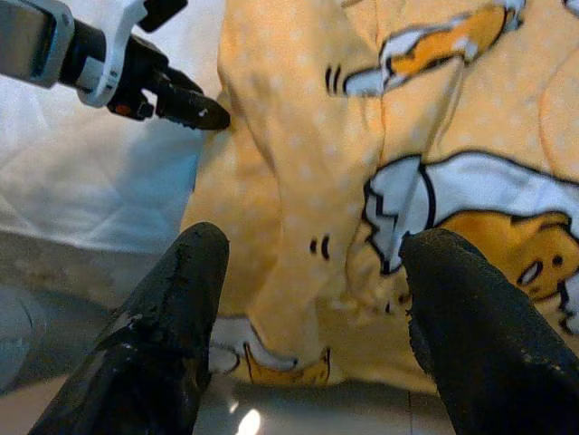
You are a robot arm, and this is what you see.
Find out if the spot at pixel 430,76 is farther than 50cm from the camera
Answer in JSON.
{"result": false}
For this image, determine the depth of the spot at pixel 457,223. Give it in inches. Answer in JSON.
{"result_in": 12.6}
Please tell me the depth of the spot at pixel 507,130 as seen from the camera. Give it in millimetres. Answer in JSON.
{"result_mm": 324}
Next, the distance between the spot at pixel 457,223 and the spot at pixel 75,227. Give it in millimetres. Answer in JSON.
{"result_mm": 384}
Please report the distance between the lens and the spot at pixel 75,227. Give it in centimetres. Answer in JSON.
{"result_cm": 39.4}
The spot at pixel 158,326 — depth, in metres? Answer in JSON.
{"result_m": 0.061}
